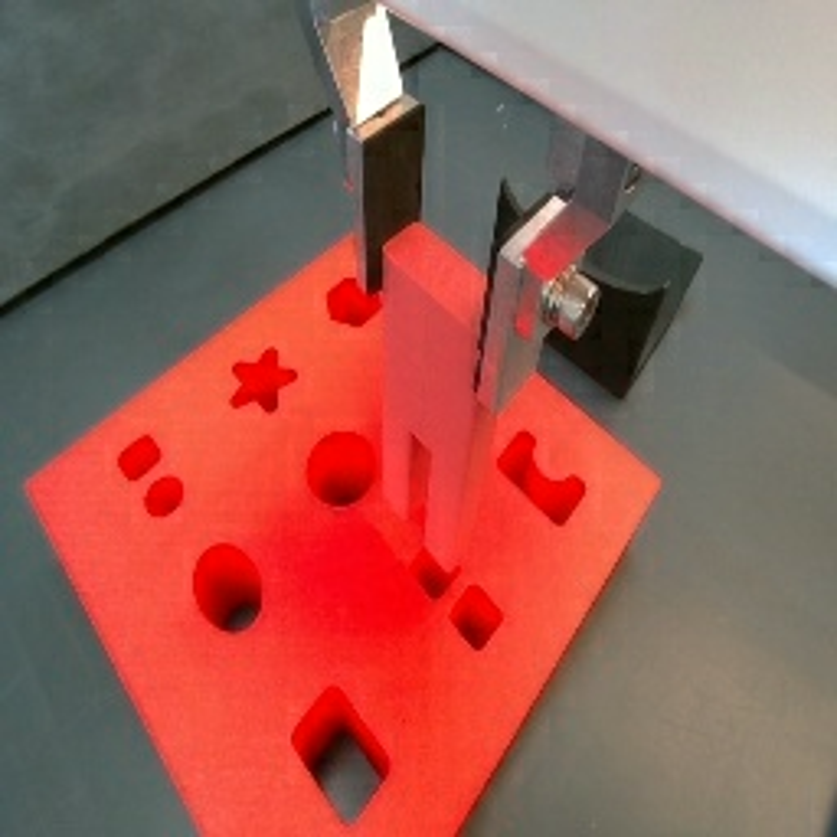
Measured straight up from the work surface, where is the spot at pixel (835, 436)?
It's 0 millimeters up.
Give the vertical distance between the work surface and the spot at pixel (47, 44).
It's 91 millimeters up.
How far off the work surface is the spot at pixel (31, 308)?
Its height is 0 millimeters.
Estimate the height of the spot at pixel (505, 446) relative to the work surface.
Its height is 49 millimeters.
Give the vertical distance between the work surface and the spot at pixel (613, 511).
Its height is 48 millimeters.
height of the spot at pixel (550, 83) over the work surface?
Its height is 229 millimeters.
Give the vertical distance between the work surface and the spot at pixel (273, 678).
It's 49 millimeters up.
